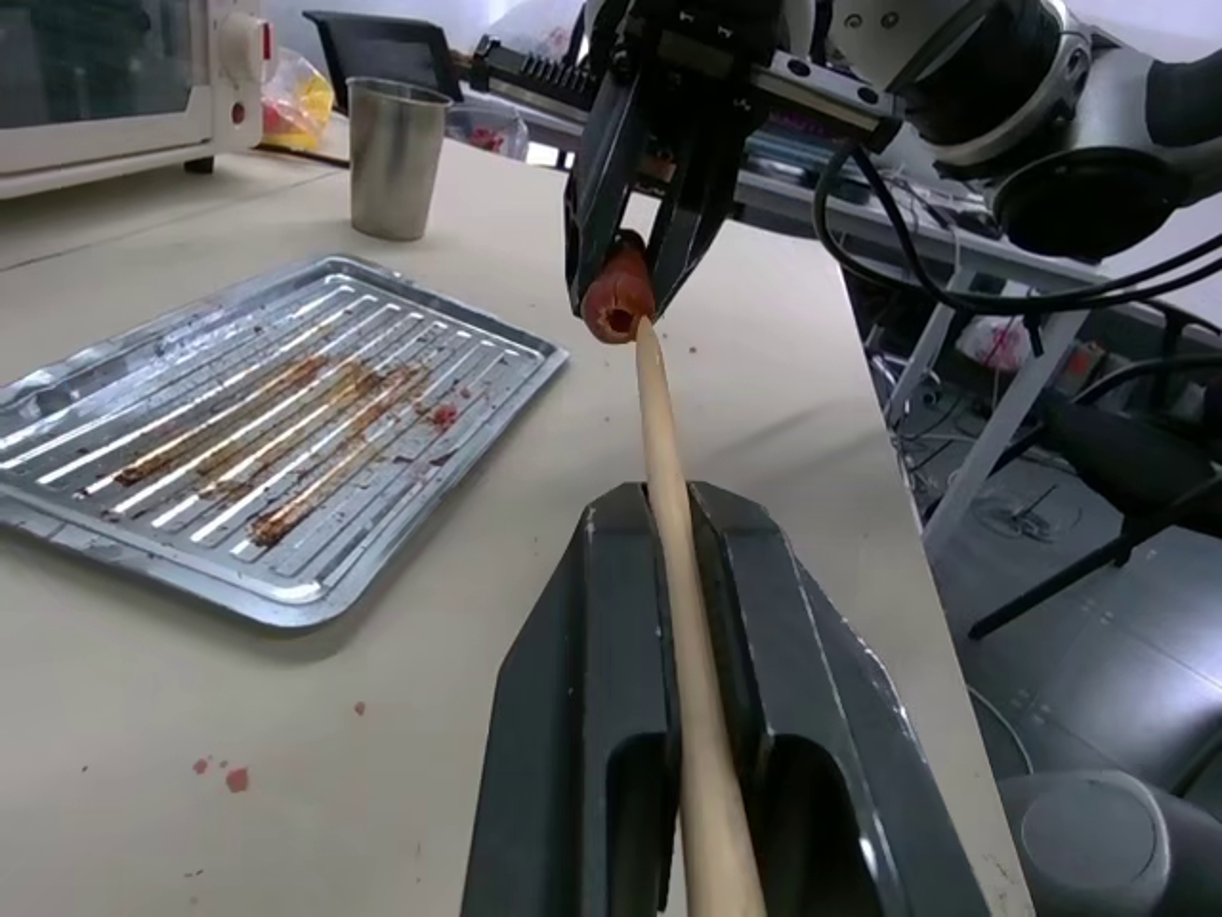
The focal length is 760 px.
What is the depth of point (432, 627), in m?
0.22
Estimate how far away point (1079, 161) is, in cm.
28.5
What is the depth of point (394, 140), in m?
0.46
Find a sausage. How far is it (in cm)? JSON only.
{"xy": [615, 304], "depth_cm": 16.7}
